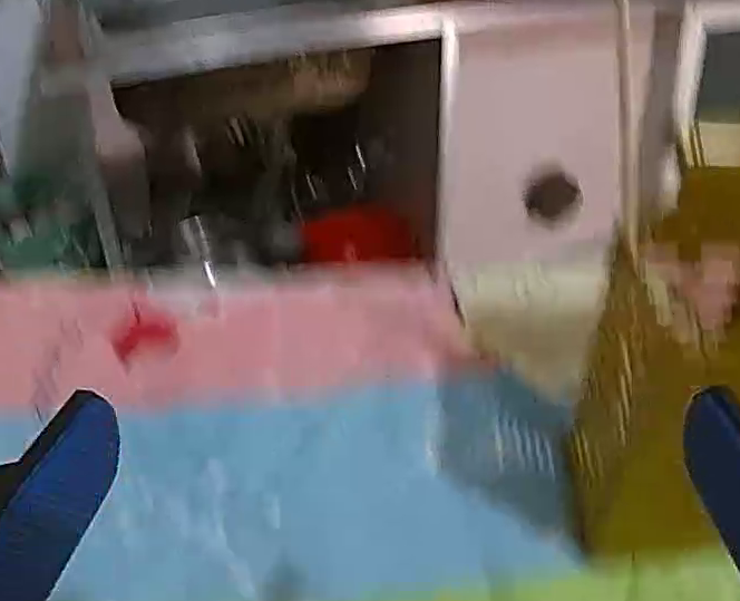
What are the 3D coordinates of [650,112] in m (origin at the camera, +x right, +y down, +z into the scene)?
(0.617, -0.402, 1.385)

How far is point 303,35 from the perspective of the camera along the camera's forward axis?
91.0 centimetres

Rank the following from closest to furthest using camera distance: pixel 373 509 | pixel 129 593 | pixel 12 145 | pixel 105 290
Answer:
pixel 129 593 → pixel 373 509 → pixel 105 290 → pixel 12 145

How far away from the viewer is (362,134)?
1387 millimetres

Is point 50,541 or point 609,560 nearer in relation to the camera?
point 50,541

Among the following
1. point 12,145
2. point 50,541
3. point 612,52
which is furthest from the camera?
point 12,145

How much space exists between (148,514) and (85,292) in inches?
7.05

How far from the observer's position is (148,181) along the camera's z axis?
61.28 inches

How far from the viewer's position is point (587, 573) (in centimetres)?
26.8

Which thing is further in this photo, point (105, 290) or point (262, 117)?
point (262, 117)

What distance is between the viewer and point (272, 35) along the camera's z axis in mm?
893

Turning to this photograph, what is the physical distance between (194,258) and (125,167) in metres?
0.408

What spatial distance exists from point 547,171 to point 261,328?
1091mm

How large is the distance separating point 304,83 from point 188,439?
2.706 ft

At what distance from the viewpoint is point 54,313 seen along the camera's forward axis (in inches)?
15.61

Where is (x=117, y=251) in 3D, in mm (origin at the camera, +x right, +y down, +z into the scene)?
(-418, -73, 1087)

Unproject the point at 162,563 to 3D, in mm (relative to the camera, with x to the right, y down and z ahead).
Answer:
(-89, 115, 273)

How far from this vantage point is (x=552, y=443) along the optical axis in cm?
32.4

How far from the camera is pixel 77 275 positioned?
1160mm

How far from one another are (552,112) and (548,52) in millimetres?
128

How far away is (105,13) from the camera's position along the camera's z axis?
3.400 feet

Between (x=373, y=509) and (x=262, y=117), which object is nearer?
(x=373, y=509)

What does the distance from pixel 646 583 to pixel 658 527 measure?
0.097ft
